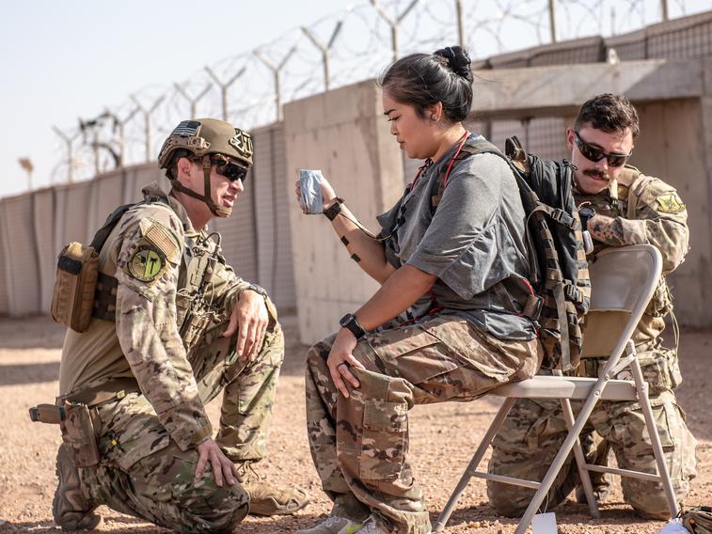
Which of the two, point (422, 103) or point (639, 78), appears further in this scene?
point (639, 78)

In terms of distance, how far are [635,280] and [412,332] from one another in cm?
89

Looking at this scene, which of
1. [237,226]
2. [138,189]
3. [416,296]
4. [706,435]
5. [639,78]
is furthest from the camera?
[138,189]

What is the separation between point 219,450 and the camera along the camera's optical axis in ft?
11.1

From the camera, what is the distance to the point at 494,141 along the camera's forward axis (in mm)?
10278

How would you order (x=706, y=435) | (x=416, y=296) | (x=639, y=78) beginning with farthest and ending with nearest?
(x=639, y=78), (x=706, y=435), (x=416, y=296)

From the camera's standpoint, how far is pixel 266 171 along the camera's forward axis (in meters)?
12.3

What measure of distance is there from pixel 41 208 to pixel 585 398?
1702 centimetres

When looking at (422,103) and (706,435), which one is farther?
(706,435)

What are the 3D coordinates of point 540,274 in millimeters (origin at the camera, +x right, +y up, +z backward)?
(571, -22, -3074)

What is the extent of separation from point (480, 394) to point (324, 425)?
1.59 ft

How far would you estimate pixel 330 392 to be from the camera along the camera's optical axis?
9.85 ft

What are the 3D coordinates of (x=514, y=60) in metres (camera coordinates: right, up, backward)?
(1.75, 2.28, -10.96)

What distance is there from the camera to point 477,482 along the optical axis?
4.26m

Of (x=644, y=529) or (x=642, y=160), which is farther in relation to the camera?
(x=642, y=160)

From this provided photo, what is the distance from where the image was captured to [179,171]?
12.4ft

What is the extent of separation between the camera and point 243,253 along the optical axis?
12.7 meters

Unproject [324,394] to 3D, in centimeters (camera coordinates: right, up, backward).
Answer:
(-10, -39, -303)

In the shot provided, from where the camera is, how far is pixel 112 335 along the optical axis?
3.56m

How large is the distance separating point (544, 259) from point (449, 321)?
380 millimetres

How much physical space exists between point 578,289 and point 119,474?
5.69 feet

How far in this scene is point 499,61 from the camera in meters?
11.1

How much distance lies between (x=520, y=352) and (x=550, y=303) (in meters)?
0.21
